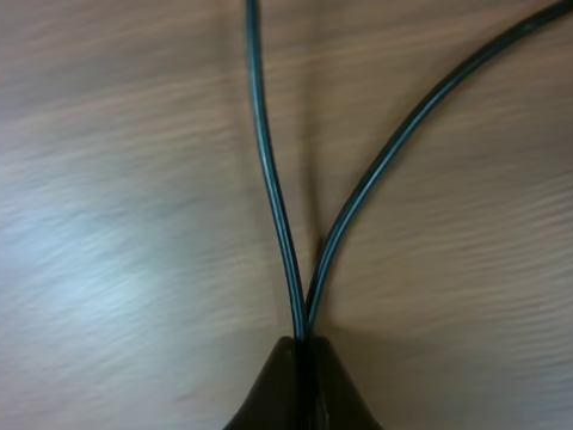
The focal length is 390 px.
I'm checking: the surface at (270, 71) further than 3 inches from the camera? yes
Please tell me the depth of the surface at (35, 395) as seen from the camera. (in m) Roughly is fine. 0.11 meters
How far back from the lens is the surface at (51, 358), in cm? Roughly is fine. 11 centimeters
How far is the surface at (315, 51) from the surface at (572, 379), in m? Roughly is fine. 0.11 meters
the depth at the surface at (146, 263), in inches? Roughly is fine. 4 inches
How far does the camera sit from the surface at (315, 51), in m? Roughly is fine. 0.11 meters
